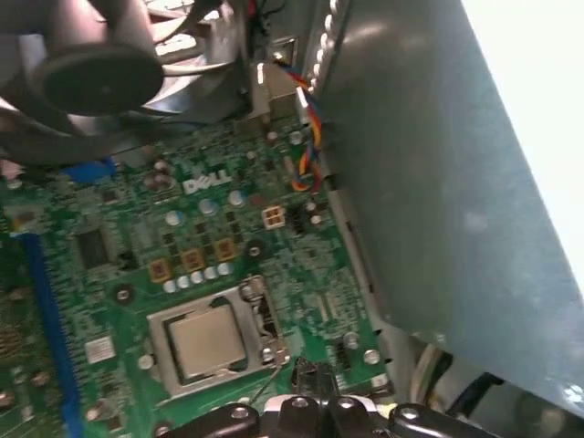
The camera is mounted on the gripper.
### Tell me the x, y and z of the white label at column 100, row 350 as seen from the camera, in centimetres, with x right, y down, z forward.
[-10.4, 6.9, 19.3]

### Could you estimate the x, y, z coordinates of the black fan relative to the camera? I'd like them in centimetres, and the axes are x right, y down, z forward.
[-6.0, -4.1, 10.5]

